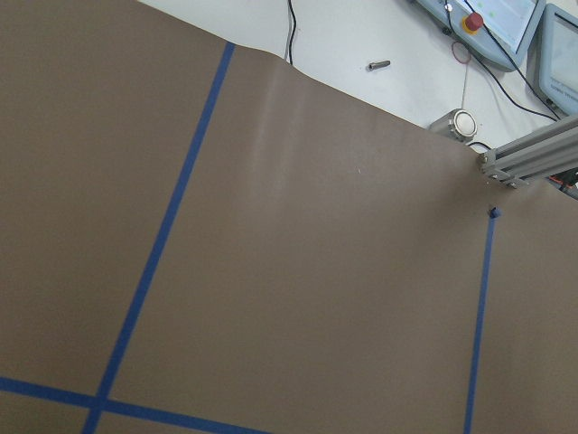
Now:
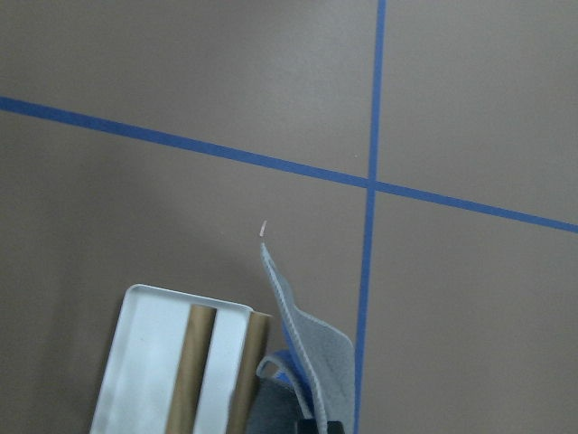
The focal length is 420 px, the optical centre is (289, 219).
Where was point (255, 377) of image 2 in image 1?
out of view
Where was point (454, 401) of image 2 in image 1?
out of view
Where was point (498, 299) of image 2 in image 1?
out of view
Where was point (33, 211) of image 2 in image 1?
out of view
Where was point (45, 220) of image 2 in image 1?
out of view
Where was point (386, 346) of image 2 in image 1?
out of view
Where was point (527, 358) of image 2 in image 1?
out of view
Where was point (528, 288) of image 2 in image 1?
out of view
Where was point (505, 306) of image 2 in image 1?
out of view
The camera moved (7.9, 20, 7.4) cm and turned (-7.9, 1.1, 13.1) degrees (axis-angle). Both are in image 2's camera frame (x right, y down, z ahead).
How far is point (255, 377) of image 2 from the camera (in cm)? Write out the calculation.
Same point in image 1: out of view, so can't triangulate
Depth ~ 27.5 cm
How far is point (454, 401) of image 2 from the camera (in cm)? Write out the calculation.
Same point in image 1: out of view, so can't triangulate
Depth ~ 42.8 cm
